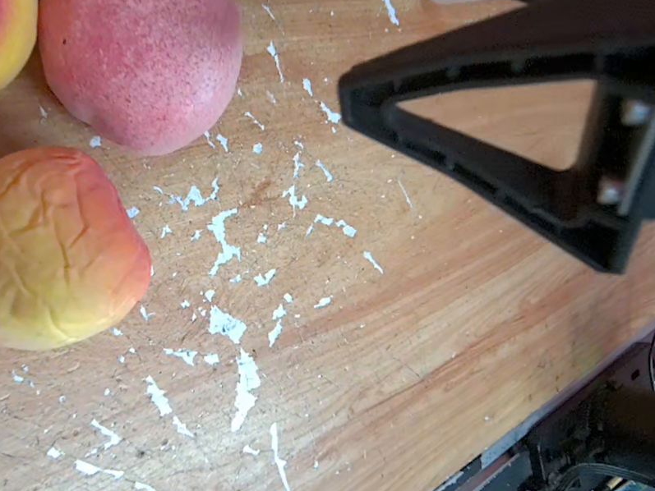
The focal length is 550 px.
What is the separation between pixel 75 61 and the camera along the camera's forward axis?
18.8 centimetres

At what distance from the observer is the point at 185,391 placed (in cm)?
26.2

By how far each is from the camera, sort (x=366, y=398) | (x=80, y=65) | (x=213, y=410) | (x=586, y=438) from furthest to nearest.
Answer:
(x=586, y=438) > (x=366, y=398) > (x=213, y=410) > (x=80, y=65)

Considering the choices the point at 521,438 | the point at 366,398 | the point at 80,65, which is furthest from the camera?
the point at 521,438

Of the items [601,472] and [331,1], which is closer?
[331,1]

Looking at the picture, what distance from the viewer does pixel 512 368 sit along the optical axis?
0.43 metres

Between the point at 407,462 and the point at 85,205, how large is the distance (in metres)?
0.26

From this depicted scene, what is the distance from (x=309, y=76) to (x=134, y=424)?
0.20 meters

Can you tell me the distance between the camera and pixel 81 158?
0.19 meters

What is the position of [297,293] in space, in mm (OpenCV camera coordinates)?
(-19, 25, 309)

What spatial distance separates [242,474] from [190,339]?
73mm

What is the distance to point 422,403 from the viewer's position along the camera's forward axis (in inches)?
14.48

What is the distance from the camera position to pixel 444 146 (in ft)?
0.52

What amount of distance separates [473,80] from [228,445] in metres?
0.21

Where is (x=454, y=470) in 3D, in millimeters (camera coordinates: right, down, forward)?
(81, 141, 382)

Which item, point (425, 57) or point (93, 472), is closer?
point (425, 57)

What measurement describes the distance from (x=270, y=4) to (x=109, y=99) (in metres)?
0.15

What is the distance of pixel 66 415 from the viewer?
224 mm

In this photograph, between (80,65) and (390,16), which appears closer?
(80,65)

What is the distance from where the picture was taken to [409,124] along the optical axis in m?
0.16

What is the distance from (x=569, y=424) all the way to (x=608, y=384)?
6.1 cm

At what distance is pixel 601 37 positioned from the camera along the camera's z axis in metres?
0.12

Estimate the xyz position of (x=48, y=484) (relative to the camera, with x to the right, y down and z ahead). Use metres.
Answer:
(-0.119, 0.095, 0.218)
